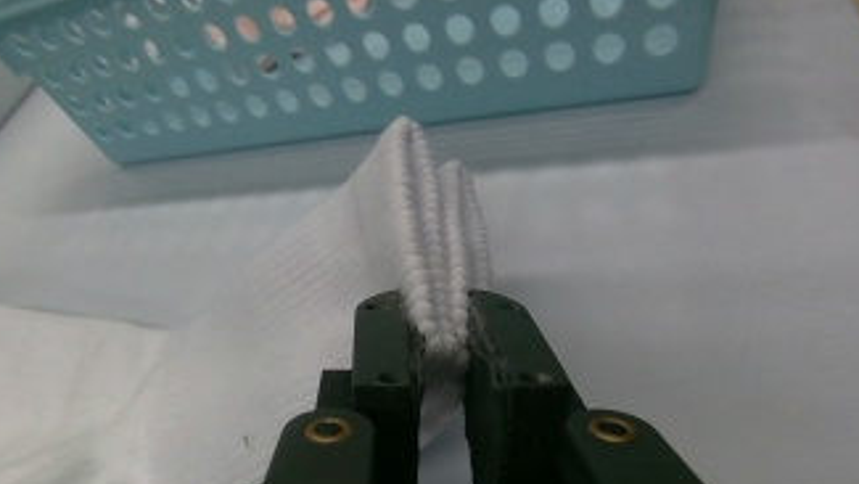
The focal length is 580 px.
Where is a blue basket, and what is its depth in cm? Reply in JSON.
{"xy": [183, 72], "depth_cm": 22.7}
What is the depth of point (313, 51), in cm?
20.5
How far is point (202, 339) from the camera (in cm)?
18.8
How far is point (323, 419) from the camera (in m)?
0.073
